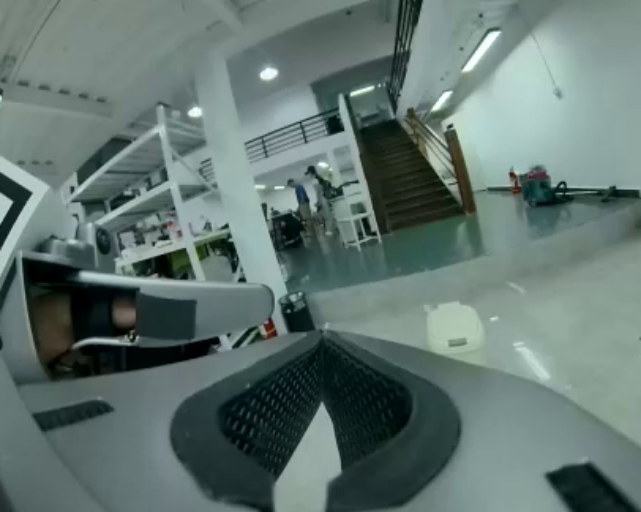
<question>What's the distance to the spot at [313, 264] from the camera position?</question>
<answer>roughly 3004 millimeters</answer>
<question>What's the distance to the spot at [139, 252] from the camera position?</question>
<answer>roughly 1747 millimeters</answer>
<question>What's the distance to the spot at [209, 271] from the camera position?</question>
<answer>roughly 1688 millimeters</answer>
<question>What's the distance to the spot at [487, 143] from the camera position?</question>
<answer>roughly 3738 millimeters</answer>
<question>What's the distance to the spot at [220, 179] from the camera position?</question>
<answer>roughly 1757 millimeters</answer>
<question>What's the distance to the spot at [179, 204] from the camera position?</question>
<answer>roughly 1402 millimeters</answer>
